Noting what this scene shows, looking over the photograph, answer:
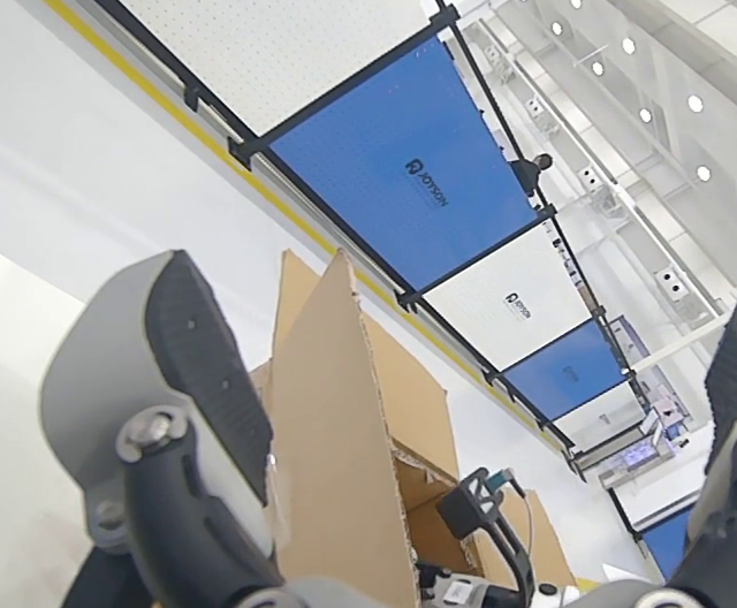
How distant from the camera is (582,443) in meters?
6.378

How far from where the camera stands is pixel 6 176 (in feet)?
4.697

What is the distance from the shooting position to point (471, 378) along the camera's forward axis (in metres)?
4.268

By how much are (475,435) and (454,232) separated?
4.525 ft

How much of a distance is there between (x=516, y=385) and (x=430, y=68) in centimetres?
321.7

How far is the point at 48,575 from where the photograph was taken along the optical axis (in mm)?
391

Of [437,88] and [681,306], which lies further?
[681,306]

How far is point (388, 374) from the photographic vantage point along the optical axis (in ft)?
1.901

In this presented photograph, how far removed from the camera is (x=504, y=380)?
4.825 metres

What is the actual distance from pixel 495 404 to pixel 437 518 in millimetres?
4045

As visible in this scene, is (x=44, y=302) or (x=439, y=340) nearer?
(x=44, y=302)

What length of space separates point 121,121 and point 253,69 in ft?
2.127

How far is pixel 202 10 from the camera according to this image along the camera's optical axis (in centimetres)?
216.7

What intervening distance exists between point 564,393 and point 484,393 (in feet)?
4.281

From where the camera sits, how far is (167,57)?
228.4 centimetres

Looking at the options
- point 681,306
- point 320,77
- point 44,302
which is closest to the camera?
point 44,302

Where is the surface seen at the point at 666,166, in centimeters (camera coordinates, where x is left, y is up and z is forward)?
(-538.3, 249.8, 913.4)

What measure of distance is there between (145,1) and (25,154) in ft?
3.125

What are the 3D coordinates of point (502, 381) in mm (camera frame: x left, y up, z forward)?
(-1192, -697, 4824)

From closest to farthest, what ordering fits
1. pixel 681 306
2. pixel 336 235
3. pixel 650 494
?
1. pixel 336 235
2. pixel 650 494
3. pixel 681 306

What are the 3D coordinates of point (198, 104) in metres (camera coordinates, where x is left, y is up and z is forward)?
(0.743, 0.881, 2.514)

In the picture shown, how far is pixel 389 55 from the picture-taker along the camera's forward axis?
2409 mm

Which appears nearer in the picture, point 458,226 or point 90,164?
point 90,164
